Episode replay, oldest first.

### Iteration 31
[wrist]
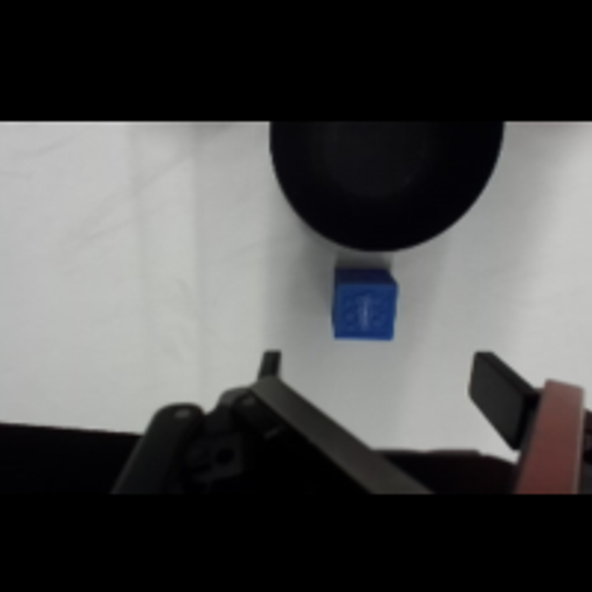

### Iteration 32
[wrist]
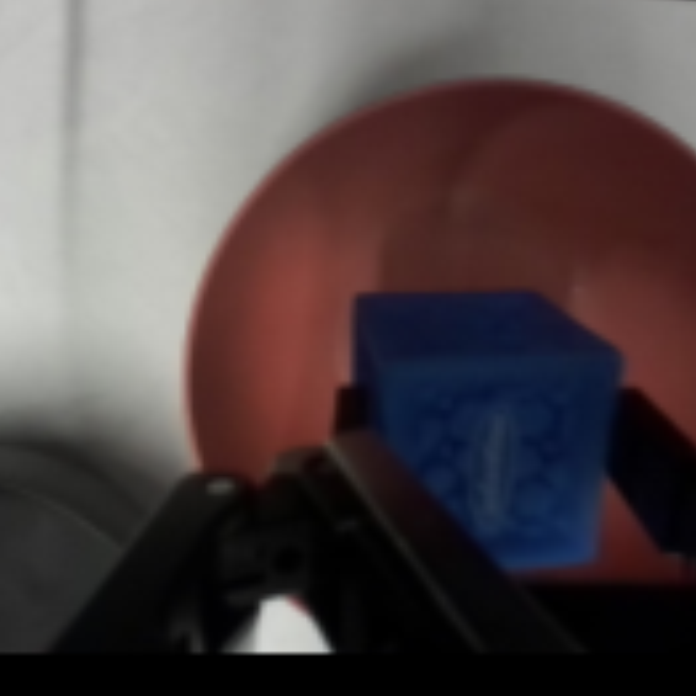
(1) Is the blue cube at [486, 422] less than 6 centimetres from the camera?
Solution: No
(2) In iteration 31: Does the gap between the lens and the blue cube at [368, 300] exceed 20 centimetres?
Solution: Yes
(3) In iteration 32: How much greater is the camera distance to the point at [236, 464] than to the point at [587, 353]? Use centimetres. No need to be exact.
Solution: 7
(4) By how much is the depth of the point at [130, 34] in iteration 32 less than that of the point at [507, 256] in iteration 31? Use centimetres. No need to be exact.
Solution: 13
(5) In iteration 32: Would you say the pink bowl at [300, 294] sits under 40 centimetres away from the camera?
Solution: Yes
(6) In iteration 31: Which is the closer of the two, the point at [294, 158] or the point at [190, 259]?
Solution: point at [294, 158]
